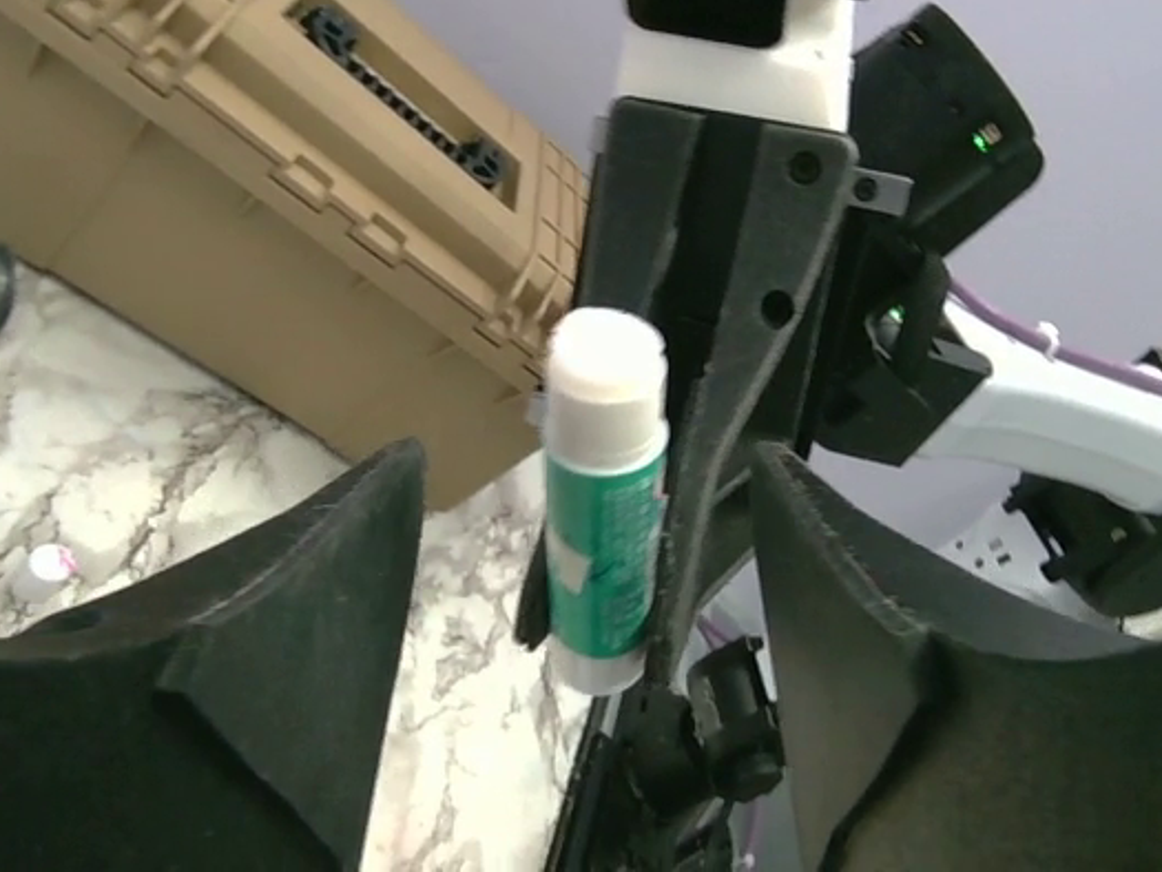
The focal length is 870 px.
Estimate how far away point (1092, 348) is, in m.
0.766
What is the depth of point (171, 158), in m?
0.459
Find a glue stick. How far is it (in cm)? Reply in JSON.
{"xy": [605, 423], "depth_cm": 13.0}
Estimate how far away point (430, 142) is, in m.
0.505
